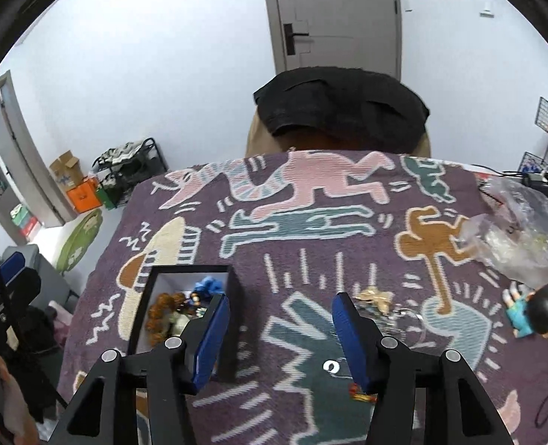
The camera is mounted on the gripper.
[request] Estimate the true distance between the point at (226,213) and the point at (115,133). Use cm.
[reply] 186.5
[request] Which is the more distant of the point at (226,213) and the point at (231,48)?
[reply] point at (231,48)
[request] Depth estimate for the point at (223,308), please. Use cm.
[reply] 10.2
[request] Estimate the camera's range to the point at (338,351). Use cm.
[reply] 20.2
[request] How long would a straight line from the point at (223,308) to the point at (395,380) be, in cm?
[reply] 8.0
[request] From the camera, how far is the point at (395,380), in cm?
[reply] 5.0
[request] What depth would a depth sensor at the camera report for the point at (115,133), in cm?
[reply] 150.9
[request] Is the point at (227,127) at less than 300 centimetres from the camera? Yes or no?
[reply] yes
